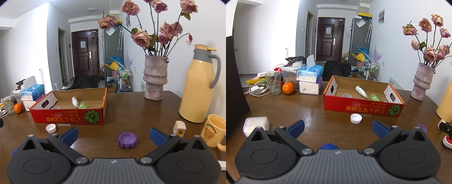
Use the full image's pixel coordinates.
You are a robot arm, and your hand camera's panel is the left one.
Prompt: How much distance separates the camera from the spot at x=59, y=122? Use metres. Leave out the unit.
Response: 0.383

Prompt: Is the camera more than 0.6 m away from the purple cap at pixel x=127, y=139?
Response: No

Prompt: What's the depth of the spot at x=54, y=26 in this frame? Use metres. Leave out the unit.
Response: 2.496

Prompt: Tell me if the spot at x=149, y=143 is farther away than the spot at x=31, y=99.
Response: No

